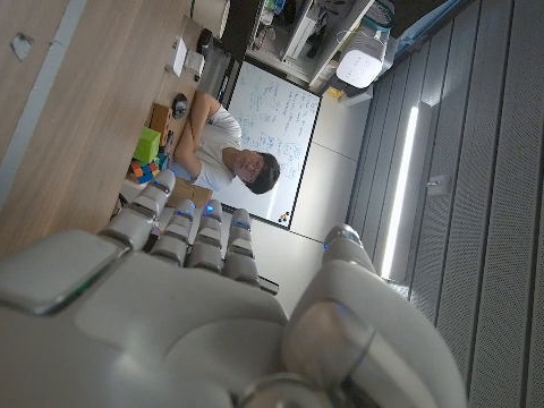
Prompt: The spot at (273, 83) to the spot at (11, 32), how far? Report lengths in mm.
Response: 2192

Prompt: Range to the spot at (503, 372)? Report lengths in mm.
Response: 1124

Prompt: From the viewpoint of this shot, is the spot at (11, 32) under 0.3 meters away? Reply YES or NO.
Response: YES

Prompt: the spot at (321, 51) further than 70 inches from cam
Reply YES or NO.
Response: YES

